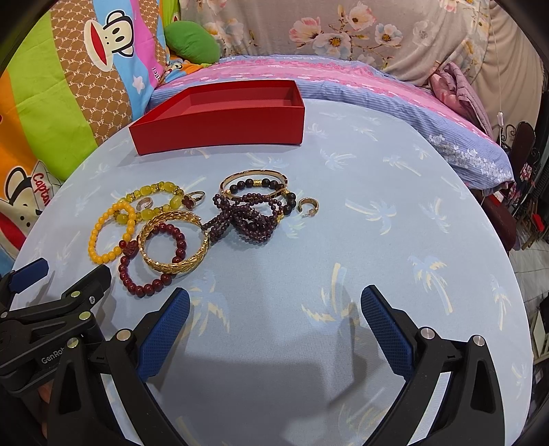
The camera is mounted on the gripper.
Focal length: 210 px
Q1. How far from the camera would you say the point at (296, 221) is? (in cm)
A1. approx. 16.9 cm

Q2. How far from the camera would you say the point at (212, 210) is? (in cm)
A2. approx. 17.8 cm

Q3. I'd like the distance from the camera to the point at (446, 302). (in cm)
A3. approx. 11.6 cm

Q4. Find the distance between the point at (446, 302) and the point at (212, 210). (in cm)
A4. approx. 20.8 cm

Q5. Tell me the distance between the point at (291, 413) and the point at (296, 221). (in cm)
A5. approx. 13.7 cm

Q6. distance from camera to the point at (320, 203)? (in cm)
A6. approx. 18.3 cm

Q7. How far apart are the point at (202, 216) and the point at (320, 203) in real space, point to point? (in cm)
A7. approx. 10.2 cm

